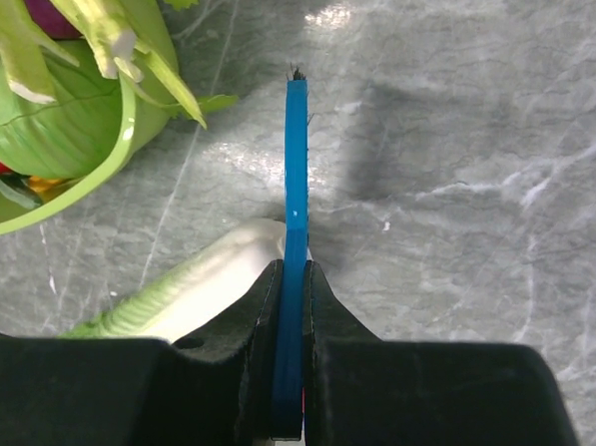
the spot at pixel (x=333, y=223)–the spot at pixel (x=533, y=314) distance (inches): 5.8
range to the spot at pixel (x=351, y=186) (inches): 10.6
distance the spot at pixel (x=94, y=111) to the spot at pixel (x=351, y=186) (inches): 6.5
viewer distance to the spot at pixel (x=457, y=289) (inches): 10.6
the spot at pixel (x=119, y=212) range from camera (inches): 14.1
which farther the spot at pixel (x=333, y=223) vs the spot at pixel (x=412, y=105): spot at pixel (x=333, y=223)
